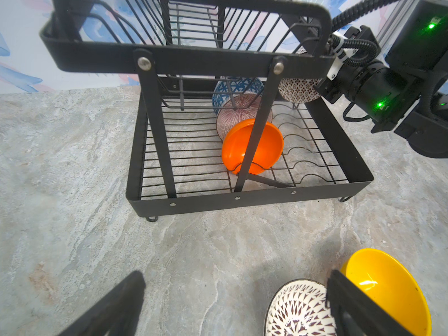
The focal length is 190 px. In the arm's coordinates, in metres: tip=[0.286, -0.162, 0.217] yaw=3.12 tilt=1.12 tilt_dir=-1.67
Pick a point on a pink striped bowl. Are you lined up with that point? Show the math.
Pink striped bowl: pixel (239, 113)
Where the gripper would land if lowered vertically: (212, 308)
Offset right in the picture ≈ 0.029 m
Offset up in the picture ≈ 0.283 m
Picture right, in the arm's axes = (cos(yaw), sin(yaw)) = (cos(3.12), sin(3.12)) = (-1.000, 0.022)
Picture up, in the arm's axes = (-sin(yaw), cos(yaw)) = (-0.022, -1.000)
Move = offset right × picture right + offset up × picture up = 0.029 × (-1.000, 0.022) + 0.283 × (-0.022, -1.000) = (-0.035, -0.282) m
New position = tip + move = (0.286, -0.162) + (-0.035, -0.282) = (0.251, -0.444) m
Distance to move = √((-0.035)² + (-0.282)²) = 0.284 m
Lined up (within 0.02 m)? 0.284 ≥ 0.02, so no
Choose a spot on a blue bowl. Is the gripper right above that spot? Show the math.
Blue bowl: pixel (233, 87)
Where the gripper would land if lowered vertically: (212, 308)
Offset right in the picture ≈ 0.016 m
Offset up in the picture ≈ 0.331 m
Picture right, in the arm's axes = (cos(yaw), sin(yaw)) = (cos(3.12), sin(3.12)) = (-1.000, 0.022)
Picture up, in the arm's axes = (-sin(yaw), cos(yaw)) = (-0.022, -1.000)
Move = offset right × picture right + offset up × picture up = 0.016 × (-1.000, 0.022) + 0.331 × (-0.022, -1.000) = (-0.023, -0.331) m
New position = tip + move = (0.286, -0.162) + (-0.023, -0.331) = (0.263, -0.493) m
Distance to move = √((-0.023)² + (-0.331)²) = 0.332 m
Lined up (within 0.02 m)? 0.332 ≥ 0.02, so no
